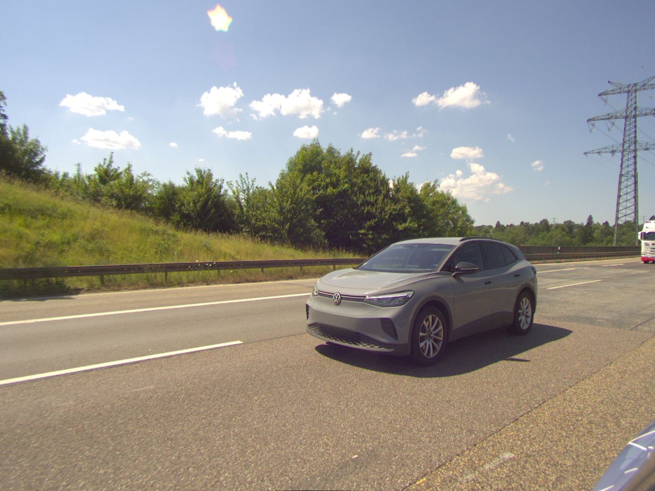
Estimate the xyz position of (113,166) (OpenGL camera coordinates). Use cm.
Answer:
(-1547, 547, -2877)

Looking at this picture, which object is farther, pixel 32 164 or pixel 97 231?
pixel 32 164

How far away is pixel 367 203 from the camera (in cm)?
3010

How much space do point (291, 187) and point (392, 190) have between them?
324 inches

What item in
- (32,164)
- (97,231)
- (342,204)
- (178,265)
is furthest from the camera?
(342,204)

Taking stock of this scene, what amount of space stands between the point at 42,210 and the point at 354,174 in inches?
842

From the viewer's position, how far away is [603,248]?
163 ft

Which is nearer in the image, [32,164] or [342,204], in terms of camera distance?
[32,164]

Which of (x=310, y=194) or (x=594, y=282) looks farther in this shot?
(x=310, y=194)

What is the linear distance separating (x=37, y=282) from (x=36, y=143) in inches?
598

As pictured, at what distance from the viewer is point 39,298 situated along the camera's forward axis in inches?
413

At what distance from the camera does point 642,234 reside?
37.9 meters

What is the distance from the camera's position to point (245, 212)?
2845 cm

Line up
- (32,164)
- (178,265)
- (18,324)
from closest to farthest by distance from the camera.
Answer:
(18,324)
(178,265)
(32,164)

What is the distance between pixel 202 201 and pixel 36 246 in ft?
41.5

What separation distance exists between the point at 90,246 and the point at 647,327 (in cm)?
1735

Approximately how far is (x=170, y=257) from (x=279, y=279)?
488 cm

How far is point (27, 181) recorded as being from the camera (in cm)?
2336

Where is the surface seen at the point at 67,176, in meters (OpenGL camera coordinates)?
(-17.68, 4.55, -27.04)

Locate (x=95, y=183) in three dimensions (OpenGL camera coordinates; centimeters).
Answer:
(-1473, 378, -2535)

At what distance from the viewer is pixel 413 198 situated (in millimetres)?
29726

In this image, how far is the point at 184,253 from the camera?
18.3m

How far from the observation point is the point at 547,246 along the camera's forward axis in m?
38.9
